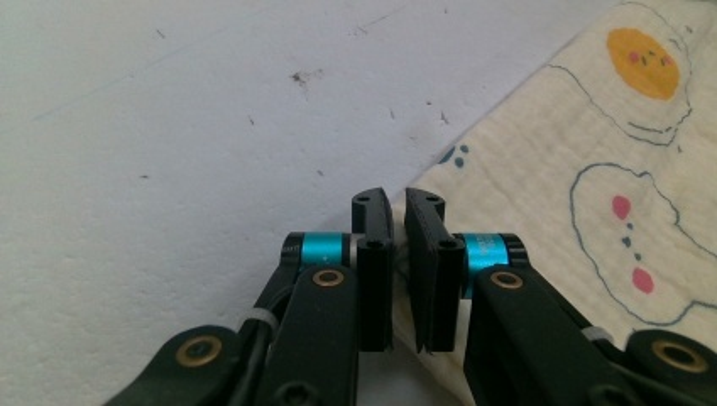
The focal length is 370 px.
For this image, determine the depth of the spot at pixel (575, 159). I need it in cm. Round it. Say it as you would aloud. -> fourteen centimetres
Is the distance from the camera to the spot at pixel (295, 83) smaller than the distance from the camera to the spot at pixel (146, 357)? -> no
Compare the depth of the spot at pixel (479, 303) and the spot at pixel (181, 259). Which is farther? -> the spot at pixel (181, 259)
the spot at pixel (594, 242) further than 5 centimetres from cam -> yes
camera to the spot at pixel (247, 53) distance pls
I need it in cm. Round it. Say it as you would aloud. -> fifteen centimetres
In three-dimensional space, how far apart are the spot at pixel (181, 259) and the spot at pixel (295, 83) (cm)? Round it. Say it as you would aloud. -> eight centimetres
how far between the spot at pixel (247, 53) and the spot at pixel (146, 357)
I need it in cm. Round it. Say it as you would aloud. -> eleven centimetres
